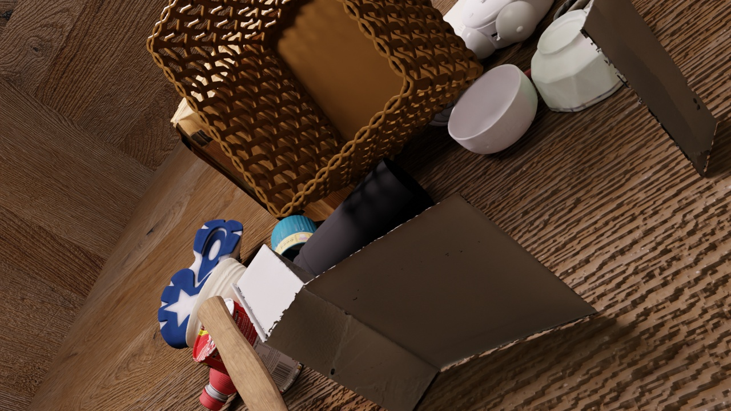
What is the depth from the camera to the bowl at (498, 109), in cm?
60.0
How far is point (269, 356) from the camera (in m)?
0.636
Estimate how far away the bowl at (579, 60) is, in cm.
54.4
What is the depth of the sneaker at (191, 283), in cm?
96.2
